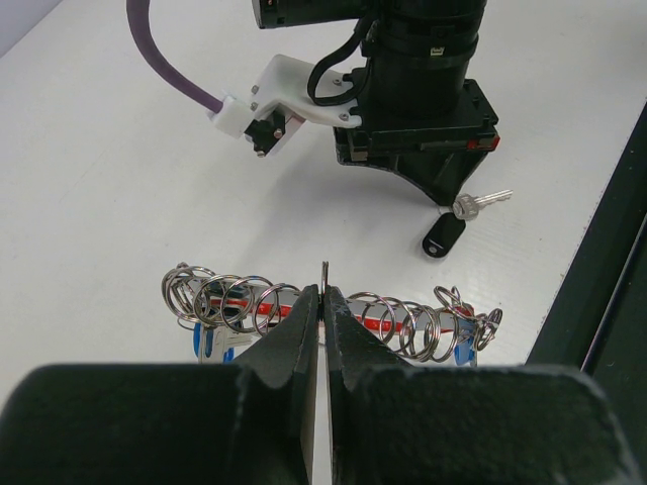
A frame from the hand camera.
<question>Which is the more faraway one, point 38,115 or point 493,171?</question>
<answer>Point 38,115 is the more distant one.</answer>
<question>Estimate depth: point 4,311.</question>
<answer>Approximately 35.6 cm.</answer>
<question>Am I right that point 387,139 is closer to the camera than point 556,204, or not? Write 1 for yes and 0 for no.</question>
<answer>1</answer>
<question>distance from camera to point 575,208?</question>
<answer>Its depth is about 30.5 cm.</answer>
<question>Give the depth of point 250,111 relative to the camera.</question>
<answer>Depth: 22.3 cm.</answer>
